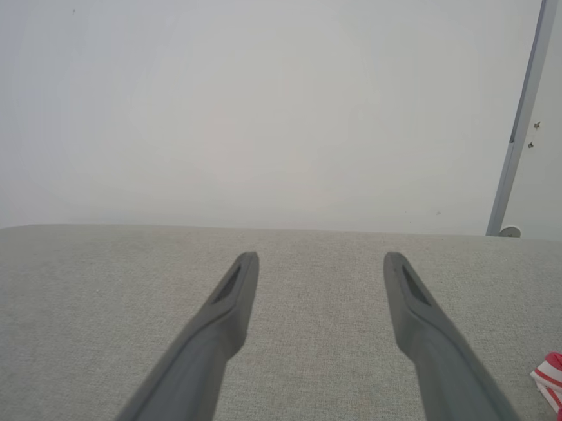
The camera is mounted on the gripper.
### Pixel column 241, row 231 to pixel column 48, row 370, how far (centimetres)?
27.0 cm

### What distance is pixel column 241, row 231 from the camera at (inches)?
19.6 in

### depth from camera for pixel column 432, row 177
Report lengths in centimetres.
57.8 cm

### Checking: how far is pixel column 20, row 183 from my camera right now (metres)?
0.760 m

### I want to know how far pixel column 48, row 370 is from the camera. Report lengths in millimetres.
299 mm

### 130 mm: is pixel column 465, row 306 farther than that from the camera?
yep

